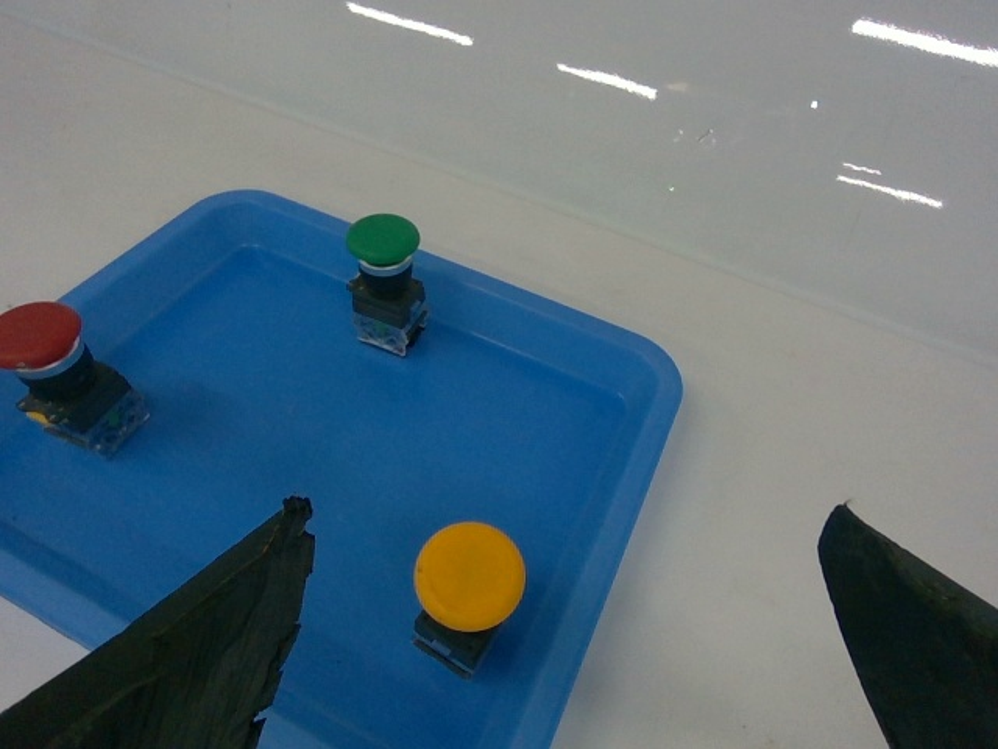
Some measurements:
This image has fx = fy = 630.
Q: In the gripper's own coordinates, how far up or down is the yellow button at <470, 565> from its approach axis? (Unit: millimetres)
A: Down: 91mm
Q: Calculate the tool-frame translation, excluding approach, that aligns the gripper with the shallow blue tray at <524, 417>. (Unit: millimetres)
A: Left: 4mm; down: 120mm
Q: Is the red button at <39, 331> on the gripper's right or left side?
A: Left
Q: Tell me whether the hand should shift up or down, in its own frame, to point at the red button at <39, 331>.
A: Down
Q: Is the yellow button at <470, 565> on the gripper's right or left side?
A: Left
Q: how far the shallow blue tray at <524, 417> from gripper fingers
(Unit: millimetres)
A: About 250mm
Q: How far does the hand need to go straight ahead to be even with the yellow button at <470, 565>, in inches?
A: About 3.2in
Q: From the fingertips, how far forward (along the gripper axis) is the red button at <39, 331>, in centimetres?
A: About 16.0cm
